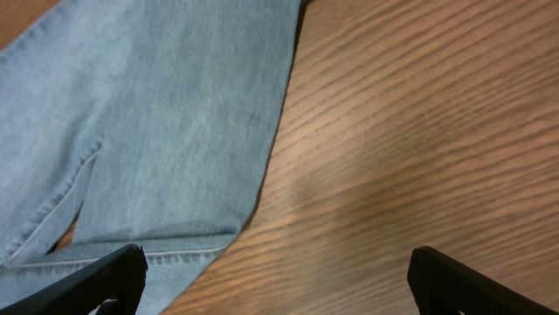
what in-plane offset gets the end effector aligned with the jeans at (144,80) in the wrist cam view
[centimeters]
13.6 to the left, then 2.3 up

The jeans — how far ahead of the fingertips along the approach axis, in centimeters? Leave out the unit.
21.9

